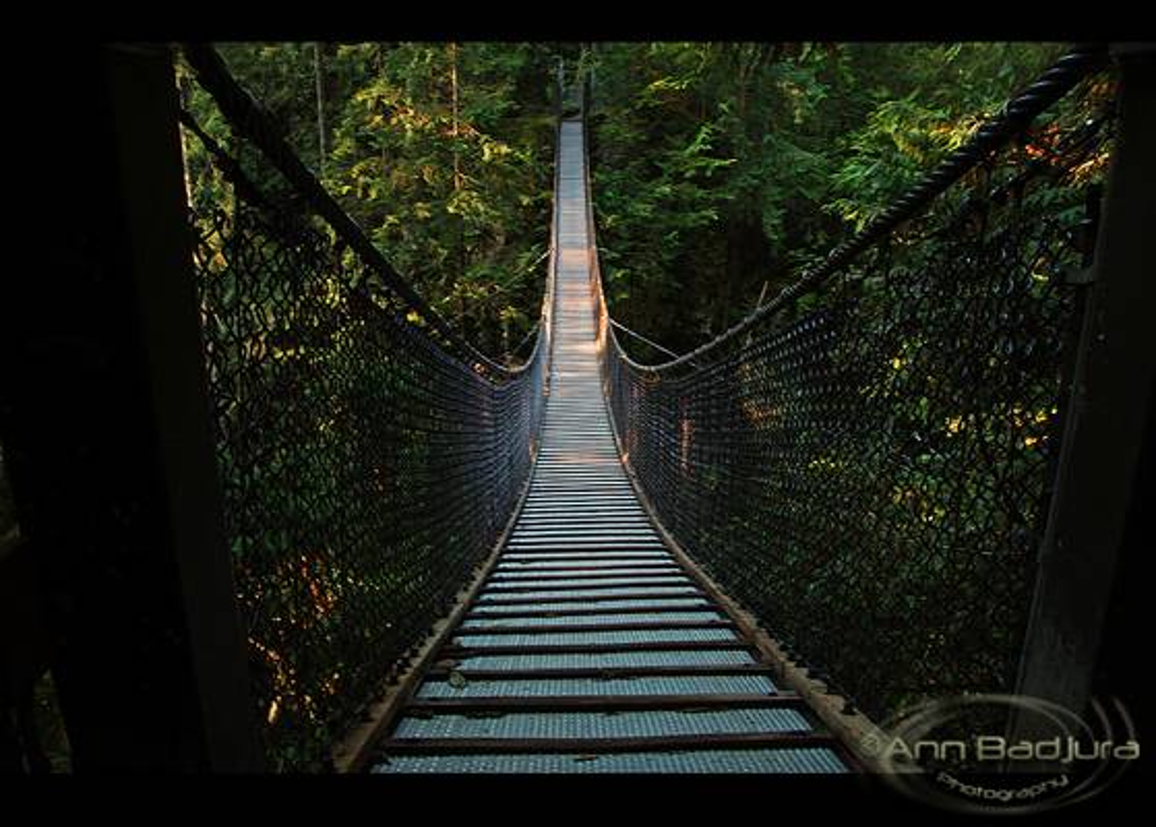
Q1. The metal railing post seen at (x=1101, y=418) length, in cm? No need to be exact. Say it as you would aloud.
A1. One hundred thirty-five centimetres

